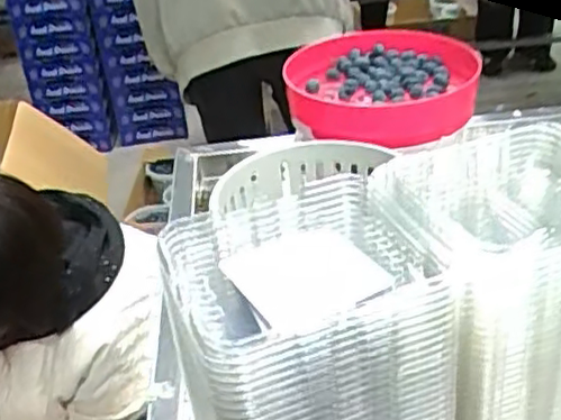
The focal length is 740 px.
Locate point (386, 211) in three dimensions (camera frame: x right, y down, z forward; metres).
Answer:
(0.058, 0.001, 0.411)

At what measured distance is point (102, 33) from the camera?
231.5cm

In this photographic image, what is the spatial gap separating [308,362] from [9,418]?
0.89 metres

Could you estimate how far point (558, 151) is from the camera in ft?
1.49

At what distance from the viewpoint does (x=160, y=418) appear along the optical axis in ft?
1.75

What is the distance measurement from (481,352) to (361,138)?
0.35 meters

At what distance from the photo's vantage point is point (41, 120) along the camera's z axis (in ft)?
5.62

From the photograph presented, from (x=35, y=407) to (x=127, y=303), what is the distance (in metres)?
0.20

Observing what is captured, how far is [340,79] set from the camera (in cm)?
80.2

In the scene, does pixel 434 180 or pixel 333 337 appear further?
pixel 434 180

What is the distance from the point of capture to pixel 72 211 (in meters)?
1.08

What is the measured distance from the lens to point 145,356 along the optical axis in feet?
3.50

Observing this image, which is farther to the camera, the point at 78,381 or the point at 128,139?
the point at 128,139

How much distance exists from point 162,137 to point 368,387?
2326 mm

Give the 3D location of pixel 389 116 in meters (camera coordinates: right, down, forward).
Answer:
(0.101, -0.087, 0.686)

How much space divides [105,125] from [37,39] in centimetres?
33.9

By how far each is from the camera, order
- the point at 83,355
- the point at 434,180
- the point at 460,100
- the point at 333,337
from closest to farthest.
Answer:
the point at 333,337 → the point at 434,180 → the point at 460,100 → the point at 83,355

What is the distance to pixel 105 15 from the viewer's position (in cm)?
217.4

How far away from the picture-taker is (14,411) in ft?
3.53

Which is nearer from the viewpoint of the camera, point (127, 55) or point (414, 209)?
point (414, 209)

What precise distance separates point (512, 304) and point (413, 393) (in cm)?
6.5

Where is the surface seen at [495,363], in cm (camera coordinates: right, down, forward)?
(11.1, 7.9, 38.3)

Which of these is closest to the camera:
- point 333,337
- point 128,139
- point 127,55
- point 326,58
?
point 333,337
